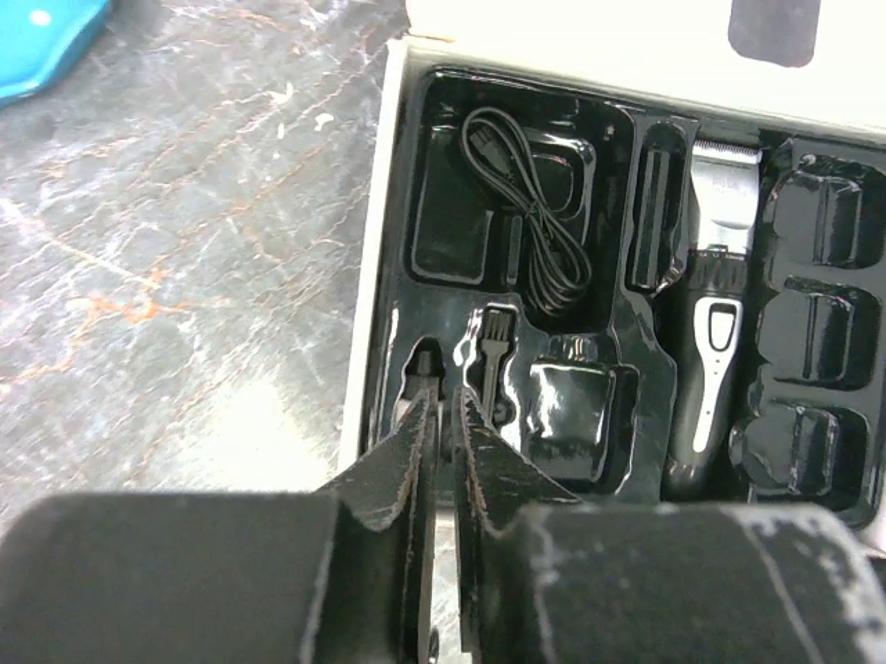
From the end effector fingertips to the box lid located at column 672, row 51 it is 201 millimetres.
